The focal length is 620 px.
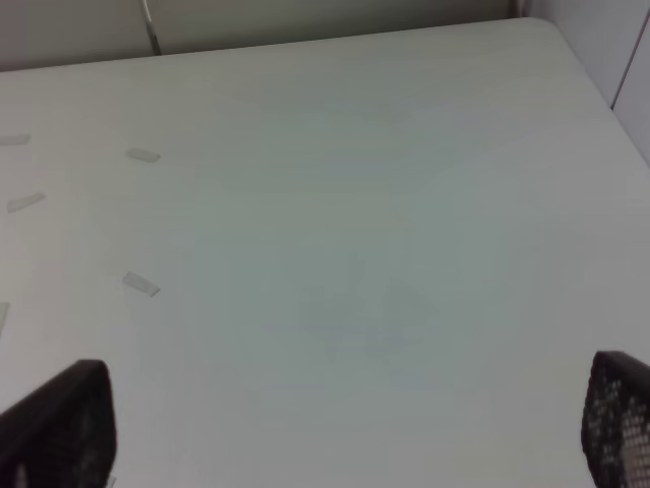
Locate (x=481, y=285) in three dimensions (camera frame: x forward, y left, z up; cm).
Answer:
(46.1, -11.5, -3.0)

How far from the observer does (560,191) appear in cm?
52.2

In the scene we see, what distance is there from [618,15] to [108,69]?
1.638 ft

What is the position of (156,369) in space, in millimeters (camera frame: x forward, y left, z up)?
(422, 116, -85)

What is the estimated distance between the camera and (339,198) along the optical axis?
52.3cm

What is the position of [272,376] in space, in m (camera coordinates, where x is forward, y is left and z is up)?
(0.416, 0.037, -0.088)

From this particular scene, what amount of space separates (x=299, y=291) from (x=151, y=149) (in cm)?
21.4

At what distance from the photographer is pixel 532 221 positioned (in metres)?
0.501

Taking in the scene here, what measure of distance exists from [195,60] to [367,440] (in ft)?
1.480

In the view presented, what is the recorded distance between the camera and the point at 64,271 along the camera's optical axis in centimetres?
47.9

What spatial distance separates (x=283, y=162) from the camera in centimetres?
55.4

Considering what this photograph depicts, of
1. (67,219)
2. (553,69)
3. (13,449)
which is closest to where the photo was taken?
(13,449)

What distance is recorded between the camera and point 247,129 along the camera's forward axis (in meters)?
0.585

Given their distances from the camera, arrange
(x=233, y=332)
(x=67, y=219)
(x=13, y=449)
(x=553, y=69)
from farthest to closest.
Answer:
(x=553, y=69)
(x=67, y=219)
(x=233, y=332)
(x=13, y=449)

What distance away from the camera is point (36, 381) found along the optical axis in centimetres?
41.9

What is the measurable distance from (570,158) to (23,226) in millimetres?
467

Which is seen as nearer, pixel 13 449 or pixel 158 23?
pixel 13 449

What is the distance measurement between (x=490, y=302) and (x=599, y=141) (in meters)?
0.215

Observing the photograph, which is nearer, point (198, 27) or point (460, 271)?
point (460, 271)

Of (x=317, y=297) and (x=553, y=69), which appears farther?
(x=553, y=69)

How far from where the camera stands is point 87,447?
101 millimetres

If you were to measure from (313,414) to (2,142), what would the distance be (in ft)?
1.316

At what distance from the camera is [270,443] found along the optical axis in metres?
0.386
